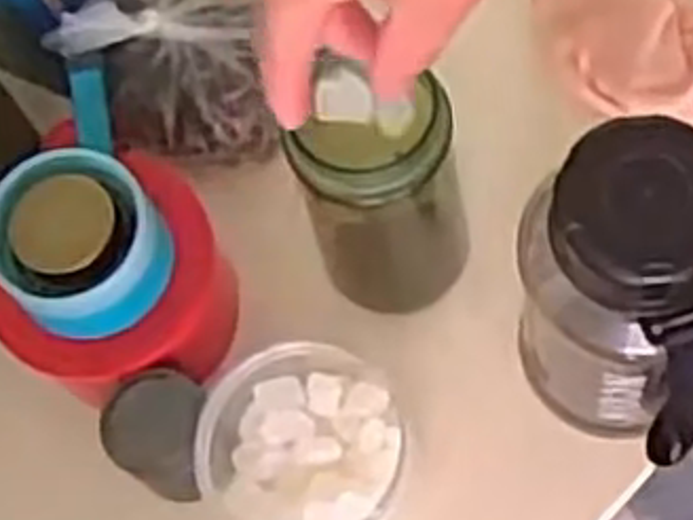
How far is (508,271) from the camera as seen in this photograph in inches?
25.34

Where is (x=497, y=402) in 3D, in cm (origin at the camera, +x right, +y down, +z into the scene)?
(7.1, 6.6, 63.4)

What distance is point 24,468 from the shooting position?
66.3cm

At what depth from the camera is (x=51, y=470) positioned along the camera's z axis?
663mm

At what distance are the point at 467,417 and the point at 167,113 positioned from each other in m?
0.21

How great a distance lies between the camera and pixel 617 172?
462 mm

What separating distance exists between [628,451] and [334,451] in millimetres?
139

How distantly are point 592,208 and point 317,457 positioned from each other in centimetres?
17.5

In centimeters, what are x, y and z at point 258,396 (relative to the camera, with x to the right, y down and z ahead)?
(-3.6, 5.6, 57.5)

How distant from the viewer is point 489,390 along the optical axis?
2.087 ft

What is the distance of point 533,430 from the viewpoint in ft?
2.06

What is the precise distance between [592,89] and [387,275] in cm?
14.1

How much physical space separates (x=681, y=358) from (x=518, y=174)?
18.9 centimetres

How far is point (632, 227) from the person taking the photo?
452 mm

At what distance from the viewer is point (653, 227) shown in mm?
450

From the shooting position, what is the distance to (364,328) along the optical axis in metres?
0.64

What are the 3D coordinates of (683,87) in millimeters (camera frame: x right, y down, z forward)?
(164, -83, 643)
